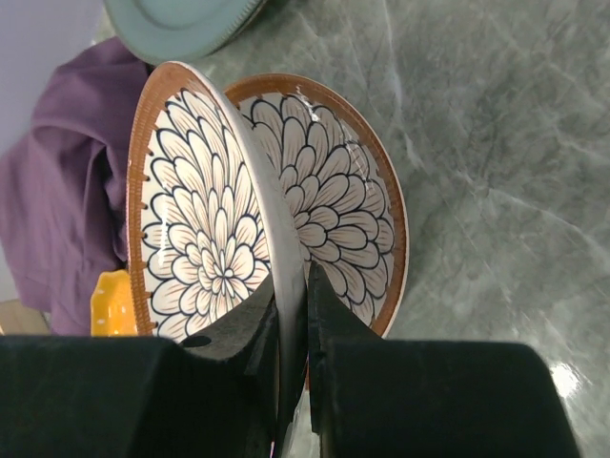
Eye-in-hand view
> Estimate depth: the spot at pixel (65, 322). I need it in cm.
Close to 44.0 cm.
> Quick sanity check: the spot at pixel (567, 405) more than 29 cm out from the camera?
No.
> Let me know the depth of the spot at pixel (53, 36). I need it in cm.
The spot at pixel (53, 36) sits about 40.1 cm away.
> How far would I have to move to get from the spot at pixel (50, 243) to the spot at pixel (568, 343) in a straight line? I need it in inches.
It's about 20.6 in.
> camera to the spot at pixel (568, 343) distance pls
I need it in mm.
About 181 mm from the camera.
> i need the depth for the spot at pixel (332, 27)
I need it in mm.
About 241 mm.
